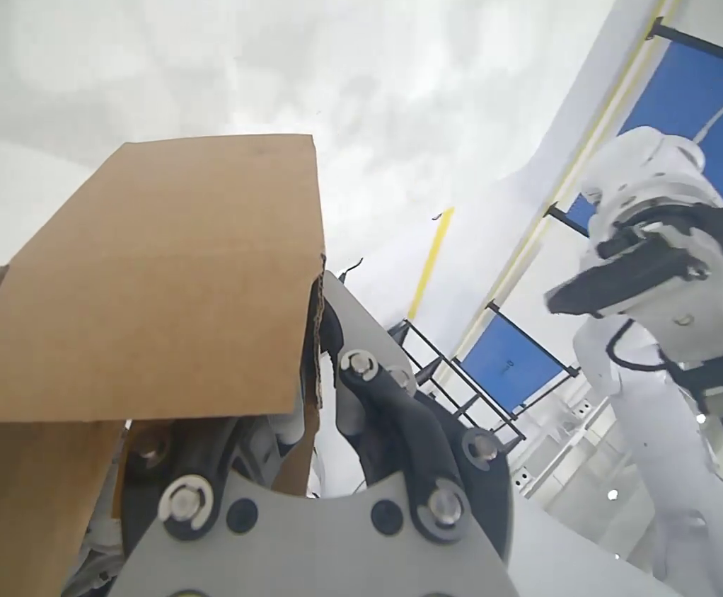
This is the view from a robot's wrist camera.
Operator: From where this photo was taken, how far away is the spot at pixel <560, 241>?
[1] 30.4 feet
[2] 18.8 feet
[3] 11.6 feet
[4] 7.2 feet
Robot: 3
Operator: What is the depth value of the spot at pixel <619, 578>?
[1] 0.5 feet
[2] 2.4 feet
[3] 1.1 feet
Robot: 3
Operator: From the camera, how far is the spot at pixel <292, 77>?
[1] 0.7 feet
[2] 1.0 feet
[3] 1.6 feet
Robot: 1
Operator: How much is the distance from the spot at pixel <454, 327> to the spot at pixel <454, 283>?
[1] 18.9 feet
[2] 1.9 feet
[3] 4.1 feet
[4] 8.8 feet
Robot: 3
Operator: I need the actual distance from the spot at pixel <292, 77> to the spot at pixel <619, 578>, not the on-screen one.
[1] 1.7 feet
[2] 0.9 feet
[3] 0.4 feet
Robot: 1
